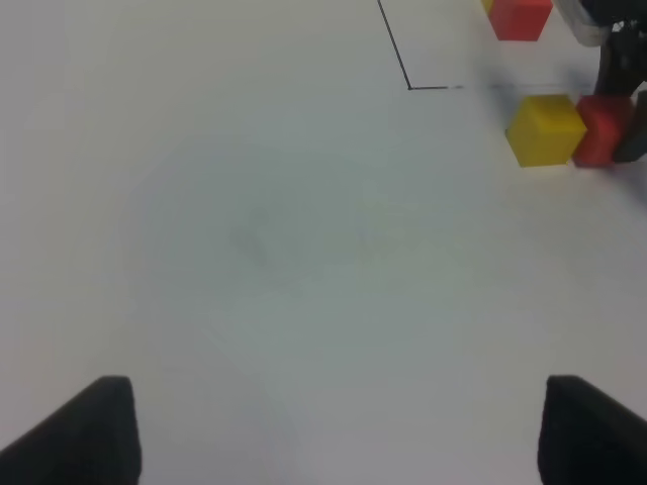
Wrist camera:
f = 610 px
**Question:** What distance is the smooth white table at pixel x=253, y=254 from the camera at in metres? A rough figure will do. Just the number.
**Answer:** 0.42

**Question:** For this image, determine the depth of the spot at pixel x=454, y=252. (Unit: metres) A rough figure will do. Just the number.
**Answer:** 0.44

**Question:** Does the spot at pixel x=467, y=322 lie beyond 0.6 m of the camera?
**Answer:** No.

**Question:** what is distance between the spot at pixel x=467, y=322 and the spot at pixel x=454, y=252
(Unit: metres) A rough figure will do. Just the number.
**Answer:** 0.06

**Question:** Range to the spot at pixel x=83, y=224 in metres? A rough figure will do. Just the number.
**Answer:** 0.42

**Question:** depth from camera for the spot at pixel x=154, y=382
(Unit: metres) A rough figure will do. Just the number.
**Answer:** 0.36

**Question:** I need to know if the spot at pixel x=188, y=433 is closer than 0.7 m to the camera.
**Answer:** Yes.

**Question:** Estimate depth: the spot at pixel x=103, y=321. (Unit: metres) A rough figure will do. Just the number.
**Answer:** 0.38

